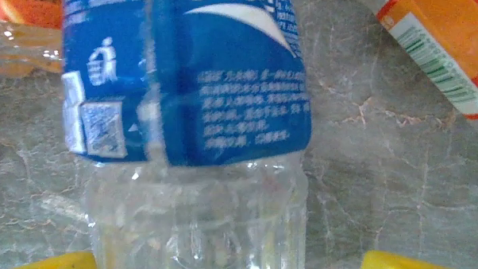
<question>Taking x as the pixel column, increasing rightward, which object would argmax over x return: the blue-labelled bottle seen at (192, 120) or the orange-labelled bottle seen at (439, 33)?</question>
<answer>the orange-labelled bottle</answer>
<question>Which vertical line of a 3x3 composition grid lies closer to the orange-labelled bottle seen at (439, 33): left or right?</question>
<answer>right</answer>
